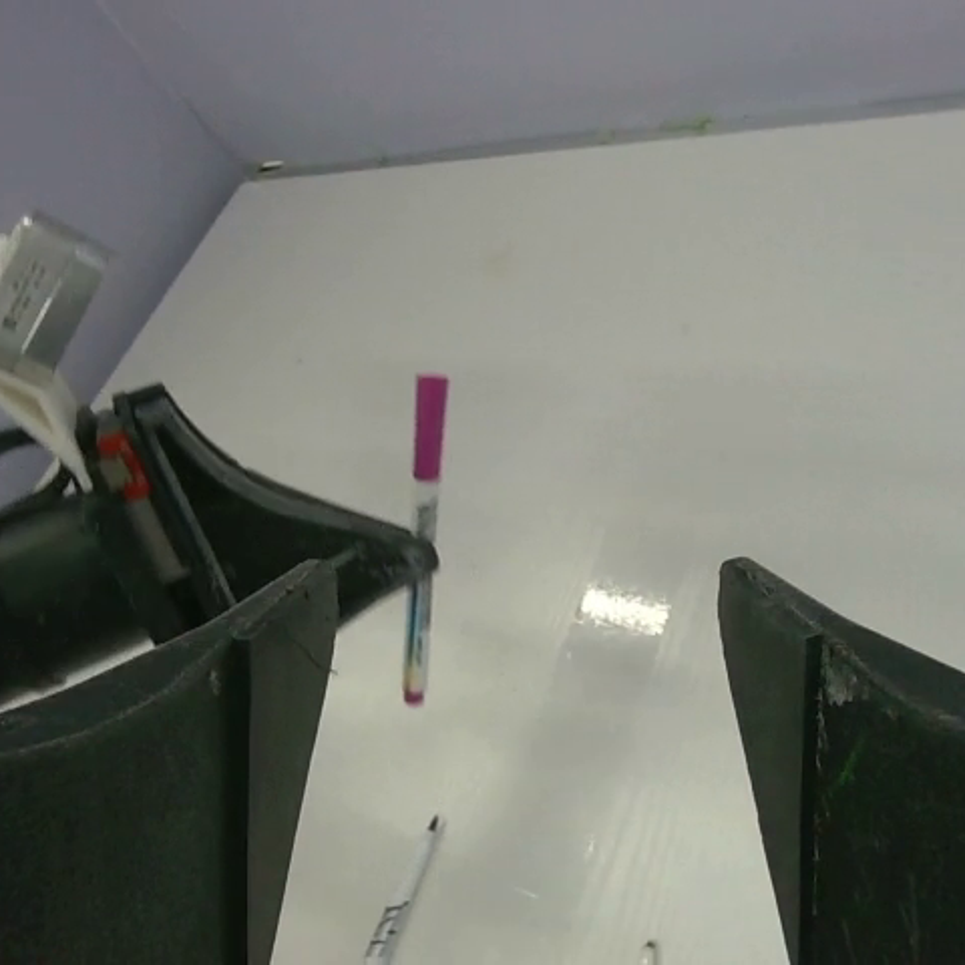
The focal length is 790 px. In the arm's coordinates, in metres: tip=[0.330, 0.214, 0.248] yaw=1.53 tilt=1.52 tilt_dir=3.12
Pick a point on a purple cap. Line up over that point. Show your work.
Purple cap: pixel (431, 387)
Spot straight below the gripper: (761, 829)
Gap right in the image ~ -0.068 m
Gap up in the image ~ 0.130 m
Image right, in the arm's axes = (cos(yaw), sin(yaw)) = (cos(1.53), sin(1.53)) = (0.041, 0.999)
Image up, in the arm's axes = (-sin(yaw), cos(yaw)) = (-0.999, 0.041)
Move = gap right * image right + gap up * image up = -0.068 * (0.041, 0.999) + 0.130 * (-0.999, 0.041) = (-0.133, -0.063) m
Target = tip + move = (0.330, 0.214) + (-0.133, -0.063) = (0.197, 0.151) m
Length of the move = sqrt((-0.133)**2 + (-0.063)**2) = 0.147 m
Lined up before moving (within 0.02 m)? 0.147 >= 0.02, so no
